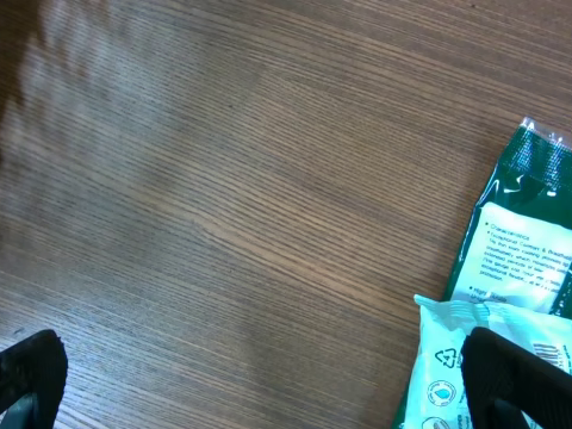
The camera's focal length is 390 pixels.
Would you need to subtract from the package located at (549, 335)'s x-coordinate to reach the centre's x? Yes
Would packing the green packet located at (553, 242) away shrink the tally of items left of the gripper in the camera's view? No
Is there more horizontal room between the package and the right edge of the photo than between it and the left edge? No
